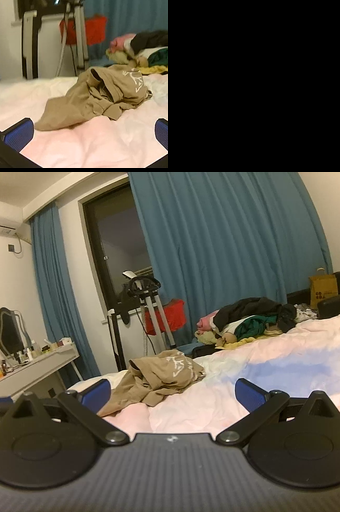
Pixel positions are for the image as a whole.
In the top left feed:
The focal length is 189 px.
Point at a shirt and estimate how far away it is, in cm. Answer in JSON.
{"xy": [100, 98], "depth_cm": 51.0}
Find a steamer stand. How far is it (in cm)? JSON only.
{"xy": [76, 30], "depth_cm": 113.8}
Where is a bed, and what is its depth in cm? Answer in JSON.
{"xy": [93, 146], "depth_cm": 38.0}
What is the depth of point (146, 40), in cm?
129.2
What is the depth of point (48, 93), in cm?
62.3
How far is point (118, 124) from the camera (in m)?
0.468
